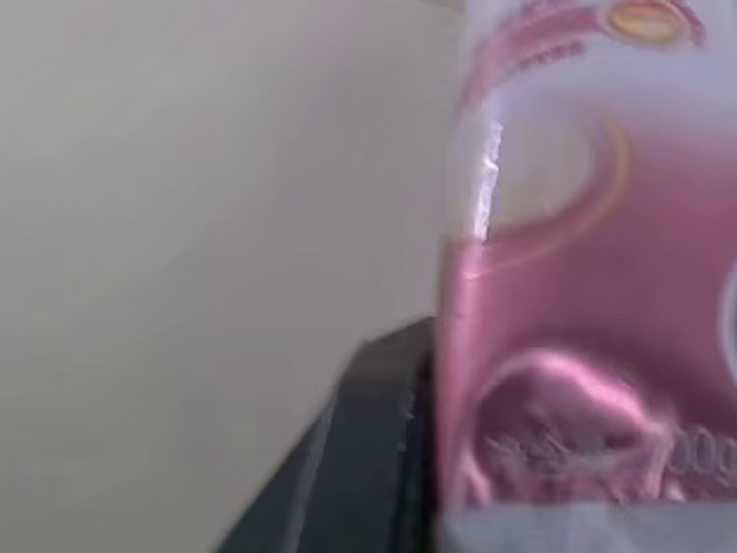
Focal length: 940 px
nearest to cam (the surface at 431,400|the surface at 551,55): The surface at 431,400
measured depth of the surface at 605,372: 64 millimetres
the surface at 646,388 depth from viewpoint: 62 millimetres
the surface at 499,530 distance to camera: 62 millimetres
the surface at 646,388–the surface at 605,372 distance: 3 millimetres
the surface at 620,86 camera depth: 87 millimetres
